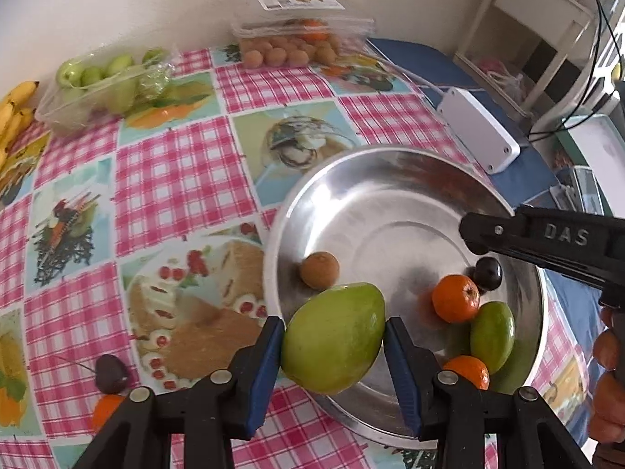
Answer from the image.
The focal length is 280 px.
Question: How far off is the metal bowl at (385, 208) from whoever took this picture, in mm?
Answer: Somewhere near 238 mm.

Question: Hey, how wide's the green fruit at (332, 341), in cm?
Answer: It's about 3.8 cm across.

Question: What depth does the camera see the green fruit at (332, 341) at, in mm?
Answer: Close to 103 mm.

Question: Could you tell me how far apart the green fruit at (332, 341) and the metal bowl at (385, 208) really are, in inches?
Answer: 6.3 in

